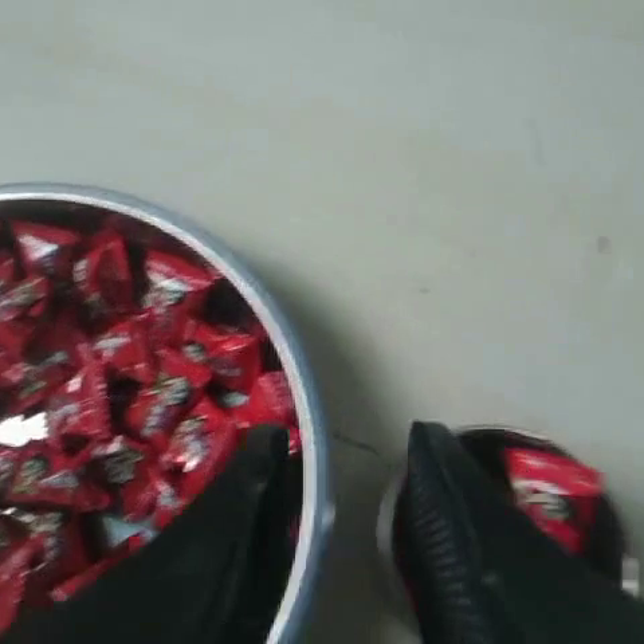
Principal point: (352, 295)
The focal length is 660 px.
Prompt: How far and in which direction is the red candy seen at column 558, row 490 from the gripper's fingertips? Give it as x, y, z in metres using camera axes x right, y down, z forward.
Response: 0.058, 0.022, 0.064

